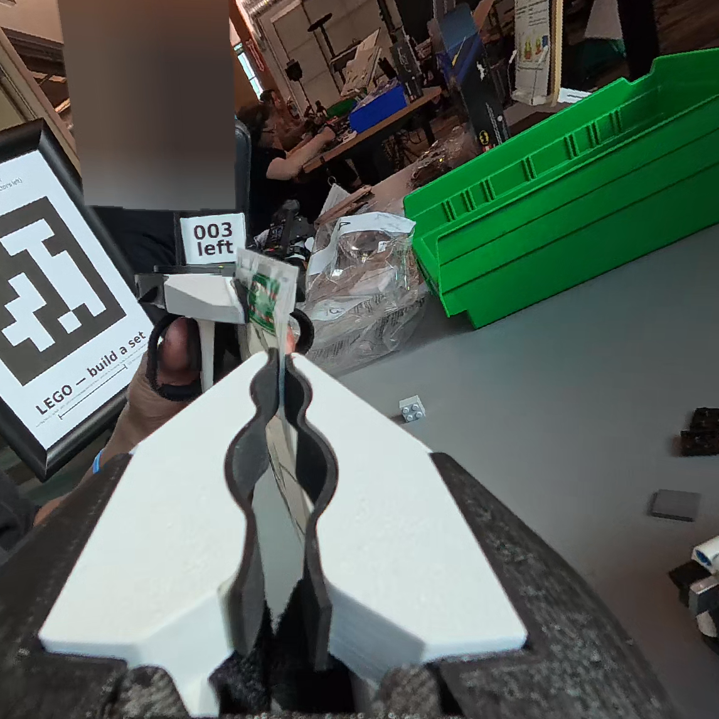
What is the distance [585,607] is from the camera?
0.07 metres

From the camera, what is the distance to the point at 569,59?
14.597ft

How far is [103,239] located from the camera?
0.58m

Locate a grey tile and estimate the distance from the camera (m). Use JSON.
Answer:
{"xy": [674, 504], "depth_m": 0.265}

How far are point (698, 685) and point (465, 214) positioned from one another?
0.53 metres

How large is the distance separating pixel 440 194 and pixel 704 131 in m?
0.26

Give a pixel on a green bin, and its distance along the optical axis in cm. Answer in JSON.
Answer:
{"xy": [630, 186], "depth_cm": 45.2}

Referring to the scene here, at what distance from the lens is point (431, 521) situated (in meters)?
0.08

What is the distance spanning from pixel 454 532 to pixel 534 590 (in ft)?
0.04

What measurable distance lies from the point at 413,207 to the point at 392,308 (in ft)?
0.54

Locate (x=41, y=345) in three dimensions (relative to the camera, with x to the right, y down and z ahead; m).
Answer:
(-0.339, -0.015, 0.498)

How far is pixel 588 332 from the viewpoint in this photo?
0.43m

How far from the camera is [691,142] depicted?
1.444 ft

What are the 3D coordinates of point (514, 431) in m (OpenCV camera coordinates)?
(0.103, 0.052, 0.363)

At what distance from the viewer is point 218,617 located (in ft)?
0.21

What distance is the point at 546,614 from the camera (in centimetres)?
6.8
